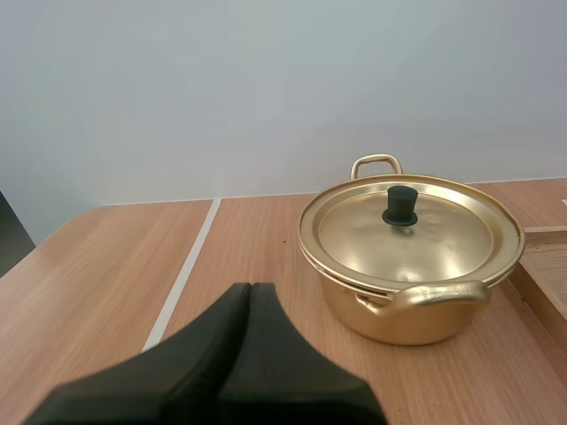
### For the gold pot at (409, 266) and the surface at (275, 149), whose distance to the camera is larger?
The more distant is the surface at (275, 149).

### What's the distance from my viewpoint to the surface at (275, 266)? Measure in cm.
Maybe 36.2cm.

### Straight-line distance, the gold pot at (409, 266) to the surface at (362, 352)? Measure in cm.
8.0cm

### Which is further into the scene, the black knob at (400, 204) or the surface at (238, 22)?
The more distant is the surface at (238, 22).

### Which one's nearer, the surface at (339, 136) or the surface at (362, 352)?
The surface at (362, 352) is closest.

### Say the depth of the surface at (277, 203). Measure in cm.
The camera is 48.5cm from the surface at (277, 203).

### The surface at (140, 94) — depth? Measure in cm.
43.8cm, roughly.

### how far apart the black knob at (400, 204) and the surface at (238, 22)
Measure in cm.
They're about 28.4cm apart.

